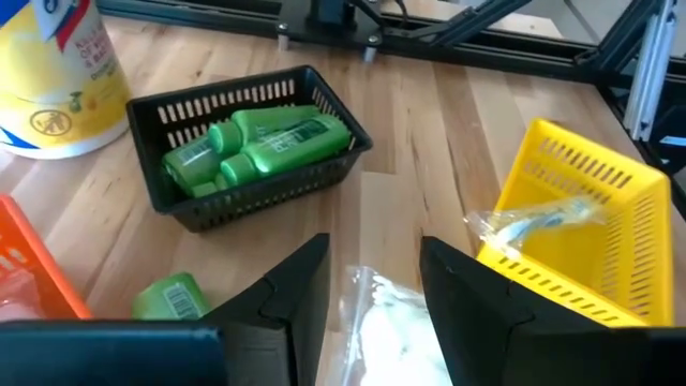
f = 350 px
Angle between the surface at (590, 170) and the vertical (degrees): 11
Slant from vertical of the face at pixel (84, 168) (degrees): 90
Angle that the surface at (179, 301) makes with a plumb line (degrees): 80
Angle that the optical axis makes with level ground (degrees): 52
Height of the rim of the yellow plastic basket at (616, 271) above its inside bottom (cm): 5.3
